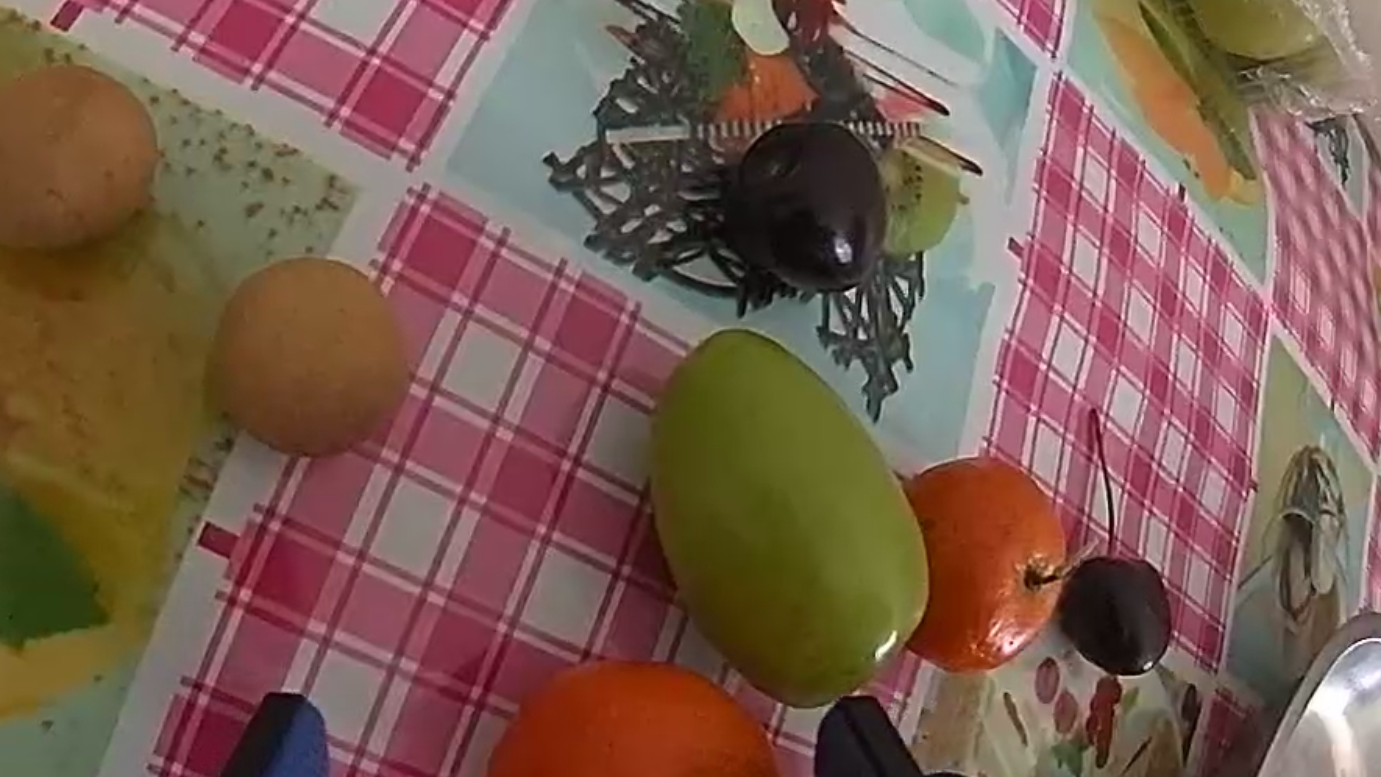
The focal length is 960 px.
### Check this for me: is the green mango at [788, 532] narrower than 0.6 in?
Nope

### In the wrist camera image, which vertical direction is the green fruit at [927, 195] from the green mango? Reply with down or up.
Up

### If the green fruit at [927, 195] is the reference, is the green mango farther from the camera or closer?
Closer

